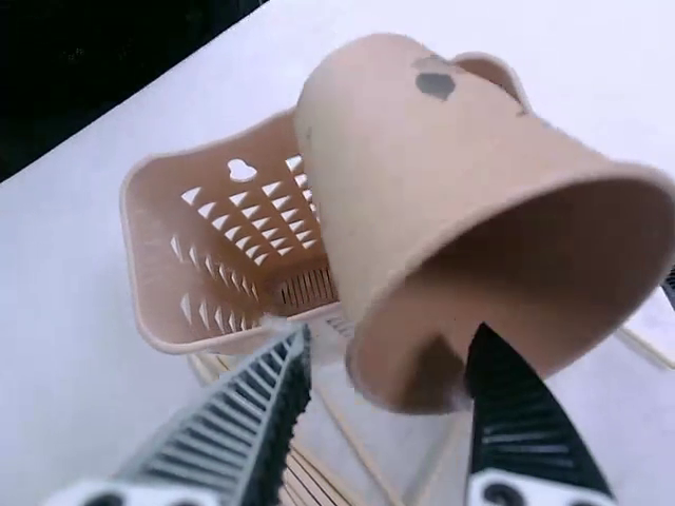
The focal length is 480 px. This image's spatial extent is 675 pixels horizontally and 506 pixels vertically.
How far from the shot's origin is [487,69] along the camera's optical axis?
0.557 feet

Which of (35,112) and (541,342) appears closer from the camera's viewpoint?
(541,342)

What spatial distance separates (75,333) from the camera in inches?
13.43

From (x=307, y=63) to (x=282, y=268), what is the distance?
0.169m

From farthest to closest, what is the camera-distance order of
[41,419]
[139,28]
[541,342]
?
[139,28] > [41,419] > [541,342]

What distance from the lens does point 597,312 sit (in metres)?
0.134

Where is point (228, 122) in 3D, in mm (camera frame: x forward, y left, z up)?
(367, 84, 100)

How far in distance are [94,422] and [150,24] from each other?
0.509 metres

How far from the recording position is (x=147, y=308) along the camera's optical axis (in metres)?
0.165

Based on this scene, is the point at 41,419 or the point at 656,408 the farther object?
the point at 41,419

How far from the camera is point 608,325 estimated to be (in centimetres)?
13.2

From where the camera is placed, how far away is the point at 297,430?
297 mm

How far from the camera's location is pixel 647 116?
1.032 ft

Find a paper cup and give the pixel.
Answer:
[443,179]

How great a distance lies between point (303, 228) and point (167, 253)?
3.44 inches

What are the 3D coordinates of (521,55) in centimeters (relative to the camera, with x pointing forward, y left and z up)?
(34.1, -13.1, 14.0)

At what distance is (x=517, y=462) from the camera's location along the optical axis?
0.273ft

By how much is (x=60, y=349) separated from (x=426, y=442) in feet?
0.851
